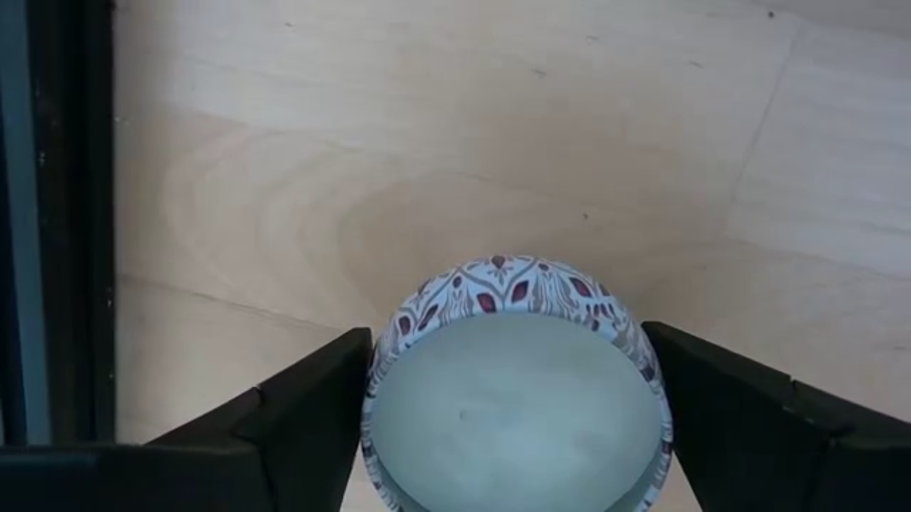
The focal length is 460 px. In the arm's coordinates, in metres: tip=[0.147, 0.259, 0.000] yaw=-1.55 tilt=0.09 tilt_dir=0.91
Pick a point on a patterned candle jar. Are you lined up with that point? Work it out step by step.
Patterned candle jar: pixel (517, 421)
Where the gripper would land: (501, 341)
Offset right in the image ≈ 0.003 m
Offset up in the image ≈ -0.005 m
Image right, in the arm's axes = (cos(yaw), sin(yaw)) = (cos(-1.55), sin(-1.55)) = (0.021, -1.000)
Image up, in the arm's axes = (-sin(yaw), cos(yaw)) = (1.000, 0.021)
Move = offset right × image right + offset up × image up = 0.003 × (0.021, -1.000) + (-0.005) × (1.000, 0.021) = (-0.005, -0.003) m
Goal = tip + move = (0.147, 0.259) + (-0.005, -0.003) = (0.142, 0.256) m
Length of the move = √((-0.005)² + (-0.003)²) = 0.006 m
Lined up (within 0.02 m)? 0.006 < 0.02, so yes
